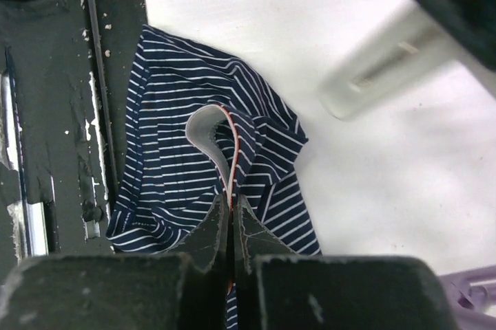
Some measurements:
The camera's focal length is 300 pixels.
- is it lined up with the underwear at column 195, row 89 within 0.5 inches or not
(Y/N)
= N
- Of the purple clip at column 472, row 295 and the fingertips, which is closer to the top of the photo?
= the fingertips
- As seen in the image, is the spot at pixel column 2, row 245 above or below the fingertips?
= below
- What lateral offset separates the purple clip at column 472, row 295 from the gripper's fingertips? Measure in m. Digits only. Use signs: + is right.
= 0.167
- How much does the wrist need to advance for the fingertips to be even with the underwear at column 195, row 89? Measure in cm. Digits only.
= 9.7
